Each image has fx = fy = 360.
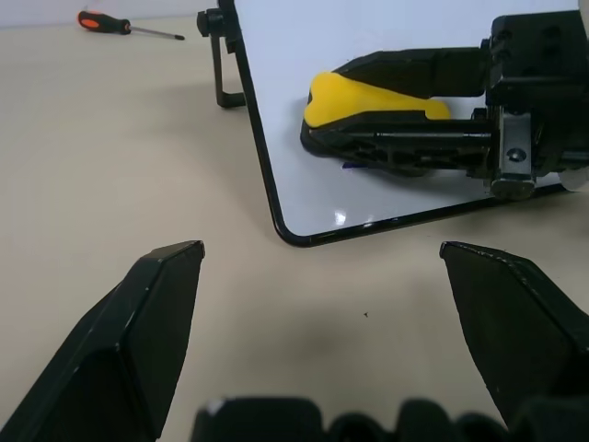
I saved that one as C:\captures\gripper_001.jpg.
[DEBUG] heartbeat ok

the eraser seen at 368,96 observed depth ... 0.166 m.
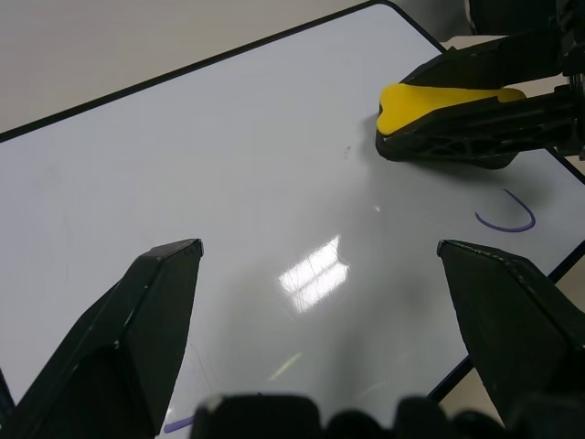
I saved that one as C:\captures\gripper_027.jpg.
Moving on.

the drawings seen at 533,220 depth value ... 0.186 m.
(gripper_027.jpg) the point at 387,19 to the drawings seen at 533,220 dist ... 0.162 m.
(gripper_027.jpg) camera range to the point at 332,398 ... 0.137 m.
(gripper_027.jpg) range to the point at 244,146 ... 0.182 m.
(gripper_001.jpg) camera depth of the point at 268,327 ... 0.137 m.
